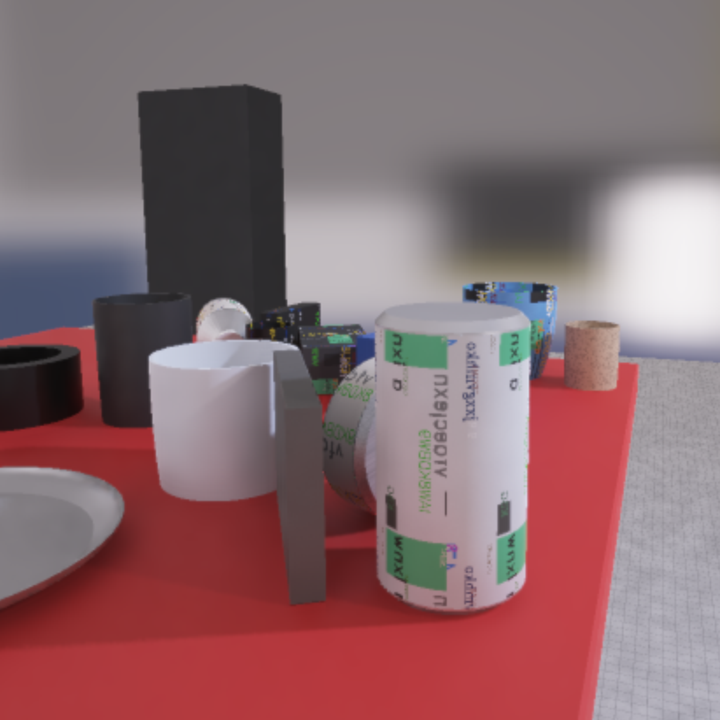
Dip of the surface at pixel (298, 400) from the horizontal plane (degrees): 2
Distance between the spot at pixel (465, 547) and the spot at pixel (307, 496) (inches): 2.7
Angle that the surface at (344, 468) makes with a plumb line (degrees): 9
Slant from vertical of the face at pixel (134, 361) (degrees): 1
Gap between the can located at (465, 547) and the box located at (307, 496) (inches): 0.9
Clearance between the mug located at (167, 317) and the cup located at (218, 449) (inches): 3.3
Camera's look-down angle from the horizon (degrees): 12
